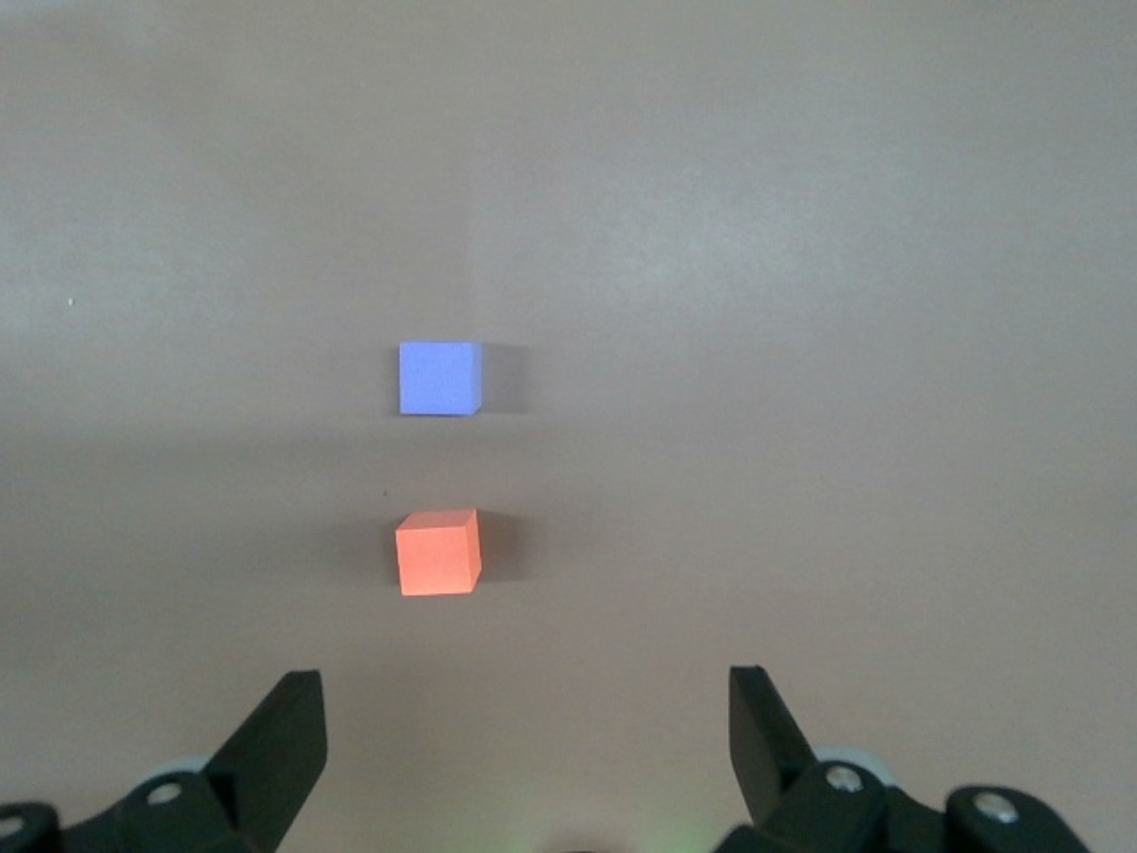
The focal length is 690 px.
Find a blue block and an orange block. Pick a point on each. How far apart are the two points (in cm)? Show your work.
Blue block: at (439, 372), depth ~ 56.9 cm
Orange block: at (436, 542), depth ~ 60.2 cm
Gap across the image ~ 14.7 cm
Depth gap = 60.2 - 56.9 = 3.3 cm
Straight-line distance = sqrt(gap across the image**2 + depth gap**2) = sqrt(14.7**2 + 3.3**2) = 15.1 cm
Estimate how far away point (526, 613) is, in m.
0.67
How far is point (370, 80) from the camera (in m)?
0.59
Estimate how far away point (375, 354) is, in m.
0.63
